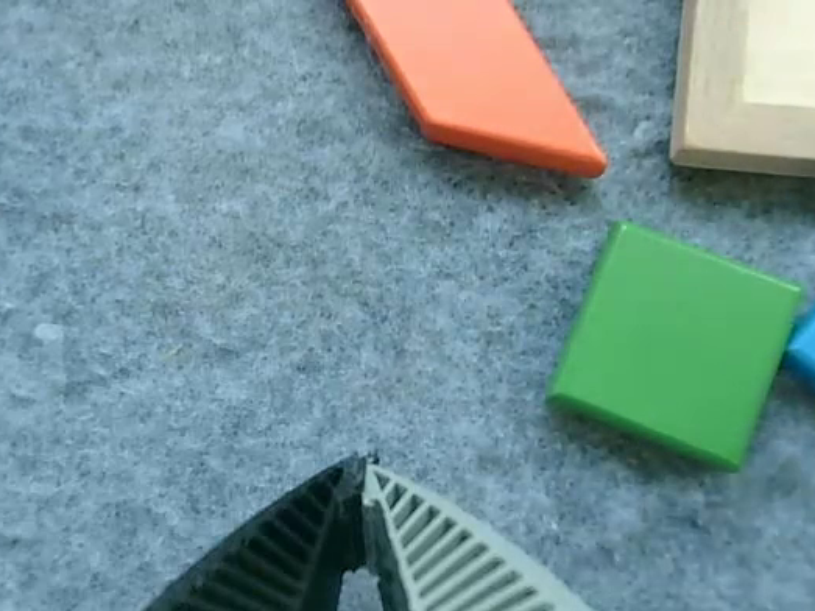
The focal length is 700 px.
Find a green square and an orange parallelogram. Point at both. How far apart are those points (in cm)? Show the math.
Green square: pixel (677, 343), depth: about 12.4 cm
Orange parallelogram: pixel (472, 78), depth: about 13.1 cm
Difference across the image: about 6.1 cm
Depth difference = 13.1 - 12.4 = 0.7 cm
Total distance = sqrt(difference across the image^2 + depth difference^2) = sqrt(6.1^2 + 0.7^2) = 6.1 cm
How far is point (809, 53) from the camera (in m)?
0.14
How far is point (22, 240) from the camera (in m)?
0.15
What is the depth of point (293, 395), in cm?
13.8
